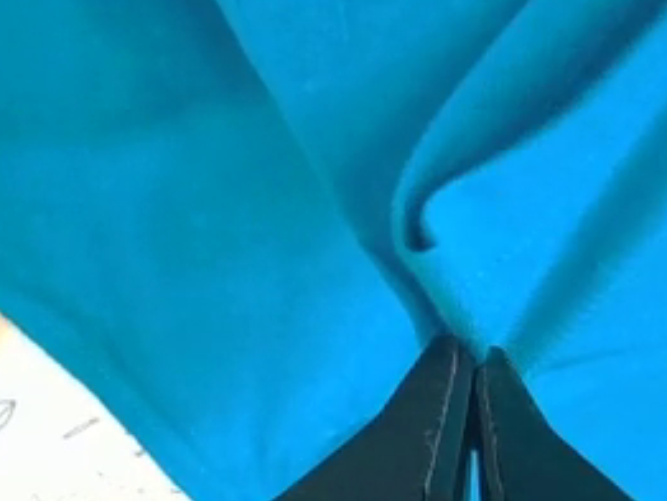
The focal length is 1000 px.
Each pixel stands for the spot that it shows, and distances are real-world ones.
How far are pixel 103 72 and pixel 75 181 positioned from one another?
0.076 ft

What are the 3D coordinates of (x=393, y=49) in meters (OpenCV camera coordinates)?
(0.012, -0.038, 0.191)

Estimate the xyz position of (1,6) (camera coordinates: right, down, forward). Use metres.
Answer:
(-0.058, -0.043, 0.185)

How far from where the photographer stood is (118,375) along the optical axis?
0.744 feet

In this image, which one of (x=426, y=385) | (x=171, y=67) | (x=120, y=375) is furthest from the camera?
(x=120, y=375)

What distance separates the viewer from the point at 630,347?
25.6cm

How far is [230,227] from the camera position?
0.705 ft

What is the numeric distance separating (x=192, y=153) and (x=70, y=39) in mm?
32

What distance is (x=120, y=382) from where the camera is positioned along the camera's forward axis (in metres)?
0.23

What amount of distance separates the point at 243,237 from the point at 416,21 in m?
0.06

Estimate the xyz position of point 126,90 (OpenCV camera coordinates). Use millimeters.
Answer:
(-39, -31, 197)

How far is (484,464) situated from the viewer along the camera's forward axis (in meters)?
0.09

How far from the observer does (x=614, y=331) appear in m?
0.25

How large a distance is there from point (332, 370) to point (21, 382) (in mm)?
68

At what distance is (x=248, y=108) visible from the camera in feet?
0.67

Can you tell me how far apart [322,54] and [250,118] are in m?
0.02

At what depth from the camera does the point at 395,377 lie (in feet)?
0.80

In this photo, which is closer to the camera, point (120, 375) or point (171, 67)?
point (171, 67)

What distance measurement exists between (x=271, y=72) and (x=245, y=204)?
1.32 inches

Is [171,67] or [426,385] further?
[171,67]

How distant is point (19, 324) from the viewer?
21.6 cm

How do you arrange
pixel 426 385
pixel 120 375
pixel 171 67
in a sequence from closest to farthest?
pixel 426 385
pixel 171 67
pixel 120 375
